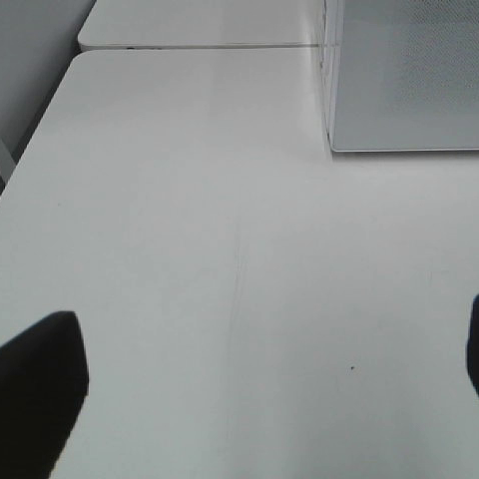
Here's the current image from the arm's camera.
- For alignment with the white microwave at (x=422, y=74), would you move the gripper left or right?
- Right
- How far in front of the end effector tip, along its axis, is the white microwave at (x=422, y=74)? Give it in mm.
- Roughly 381 mm
